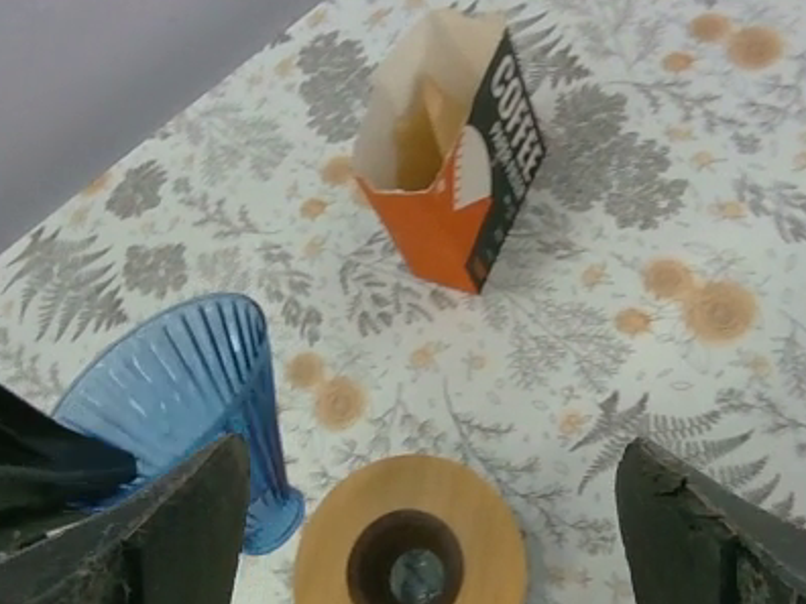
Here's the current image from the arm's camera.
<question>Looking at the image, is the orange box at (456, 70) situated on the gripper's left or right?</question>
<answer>Right.</answer>
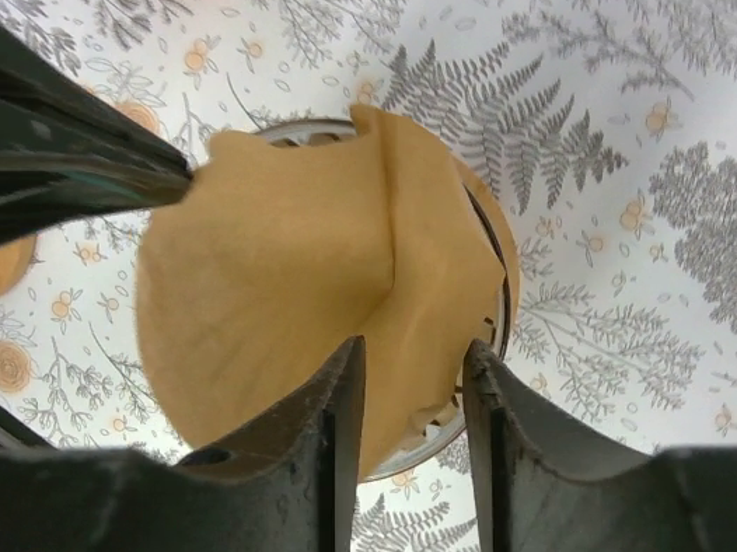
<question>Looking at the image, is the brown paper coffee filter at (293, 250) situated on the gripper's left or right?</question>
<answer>Left.</answer>
